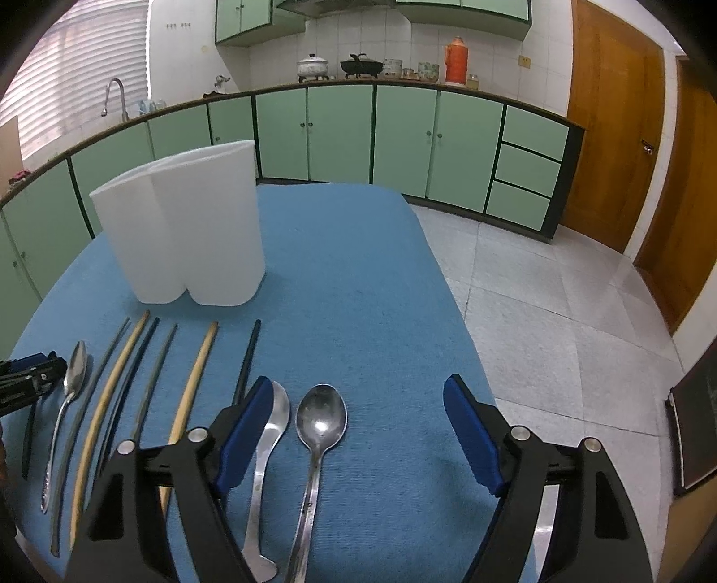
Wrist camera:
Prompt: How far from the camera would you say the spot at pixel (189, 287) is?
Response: 0.20 metres.

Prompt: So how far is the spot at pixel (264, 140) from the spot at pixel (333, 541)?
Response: 2.22 metres.

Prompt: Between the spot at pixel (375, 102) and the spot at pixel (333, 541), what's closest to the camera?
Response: The spot at pixel (333, 541).

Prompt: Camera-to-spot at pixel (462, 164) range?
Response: 1.33 metres.

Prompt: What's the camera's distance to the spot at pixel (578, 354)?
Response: 0.81 metres.

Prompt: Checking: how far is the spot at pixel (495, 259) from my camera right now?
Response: 1.23 metres.

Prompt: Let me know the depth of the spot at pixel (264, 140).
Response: 1.71 metres.

